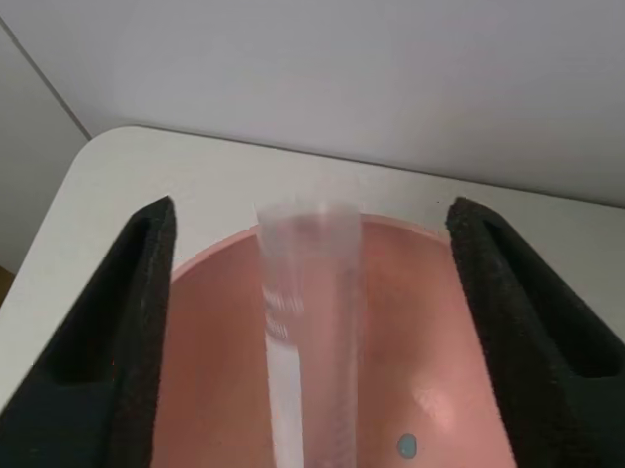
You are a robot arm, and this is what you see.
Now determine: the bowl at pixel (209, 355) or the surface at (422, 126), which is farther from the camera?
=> the surface at (422, 126)
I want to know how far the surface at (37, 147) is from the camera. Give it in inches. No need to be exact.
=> 14 in
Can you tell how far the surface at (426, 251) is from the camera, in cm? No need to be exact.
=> 18 cm
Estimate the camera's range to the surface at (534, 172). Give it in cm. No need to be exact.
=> 25 cm
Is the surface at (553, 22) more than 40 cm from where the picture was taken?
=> nope
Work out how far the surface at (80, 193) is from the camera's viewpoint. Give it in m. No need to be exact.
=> 0.28 m
